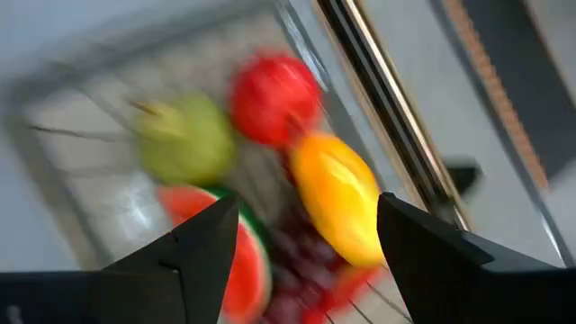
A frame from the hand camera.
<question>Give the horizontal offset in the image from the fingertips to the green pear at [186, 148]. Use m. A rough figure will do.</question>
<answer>0.09 metres to the left, more or less.</answer>
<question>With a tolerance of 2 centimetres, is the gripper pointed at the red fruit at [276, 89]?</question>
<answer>No.</answer>
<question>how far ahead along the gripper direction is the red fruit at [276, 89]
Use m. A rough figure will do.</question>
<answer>Close to 0.15 metres.</answer>
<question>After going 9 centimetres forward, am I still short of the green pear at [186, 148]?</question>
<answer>Yes.</answer>
